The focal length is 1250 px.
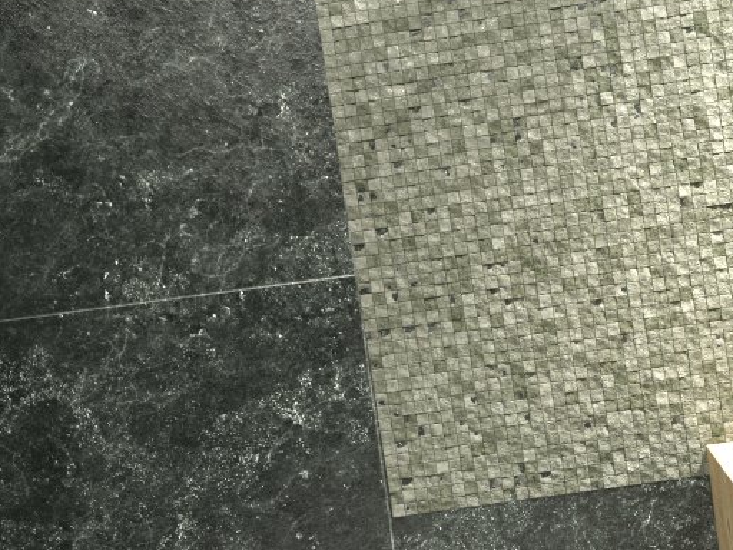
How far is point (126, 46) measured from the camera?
6.77 feet

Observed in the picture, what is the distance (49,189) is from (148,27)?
31cm

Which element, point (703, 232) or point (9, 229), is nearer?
point (703, 232)

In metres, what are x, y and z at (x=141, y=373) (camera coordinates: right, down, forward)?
(-0.37, 0.16, 2.09)

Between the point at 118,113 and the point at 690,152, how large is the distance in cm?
93

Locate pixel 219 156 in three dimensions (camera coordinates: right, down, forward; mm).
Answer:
(-234, -191, 2054)

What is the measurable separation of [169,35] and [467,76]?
0.48 meters

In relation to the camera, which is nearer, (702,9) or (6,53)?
(702,9)

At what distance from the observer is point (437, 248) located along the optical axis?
201 centimetres

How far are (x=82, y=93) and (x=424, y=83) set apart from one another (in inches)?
21.9

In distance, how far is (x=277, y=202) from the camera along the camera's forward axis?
2.05m

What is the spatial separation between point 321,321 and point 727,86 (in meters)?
0.75

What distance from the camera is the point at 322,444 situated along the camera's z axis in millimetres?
2062

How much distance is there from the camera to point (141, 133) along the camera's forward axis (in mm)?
2067

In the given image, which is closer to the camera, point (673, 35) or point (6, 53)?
point (673, 35)

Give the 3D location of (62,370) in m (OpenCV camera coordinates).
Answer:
(-0.50, 0.16, 2.11)

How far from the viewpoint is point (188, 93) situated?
205cm

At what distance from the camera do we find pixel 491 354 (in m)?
2.02

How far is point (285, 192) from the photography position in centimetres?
204

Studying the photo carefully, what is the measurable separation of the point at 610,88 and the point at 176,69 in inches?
27.5

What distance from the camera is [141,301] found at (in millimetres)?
2087
